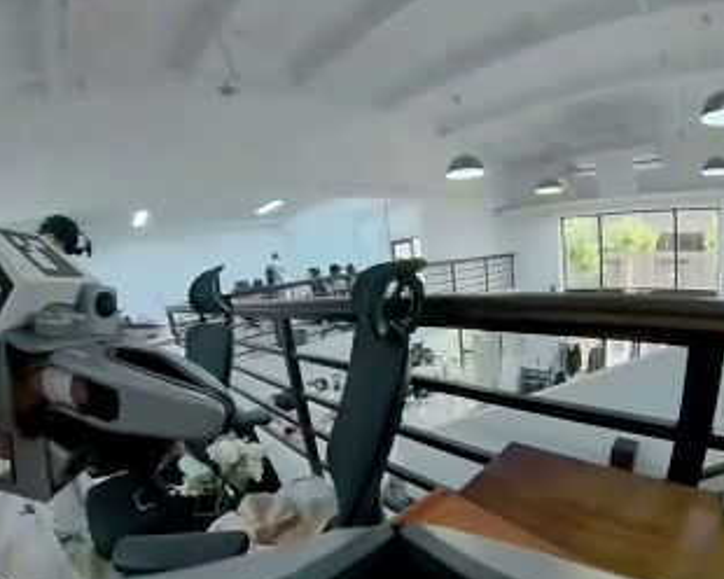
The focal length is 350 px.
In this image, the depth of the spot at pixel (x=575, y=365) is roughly 720 centimetres.
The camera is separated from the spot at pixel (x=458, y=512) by 38 centimetres.
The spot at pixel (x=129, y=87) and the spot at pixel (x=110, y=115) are 46 centimetres apart.
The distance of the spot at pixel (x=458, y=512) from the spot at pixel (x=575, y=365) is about 847 centimetres.
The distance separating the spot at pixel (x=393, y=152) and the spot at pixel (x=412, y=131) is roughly 53 centimetres.
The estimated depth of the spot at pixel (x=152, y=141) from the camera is 442 centimetres.
